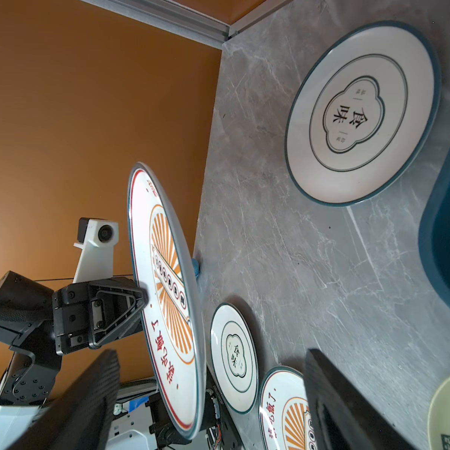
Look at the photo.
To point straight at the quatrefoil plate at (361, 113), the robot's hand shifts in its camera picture up.
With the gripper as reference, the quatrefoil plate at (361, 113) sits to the right.
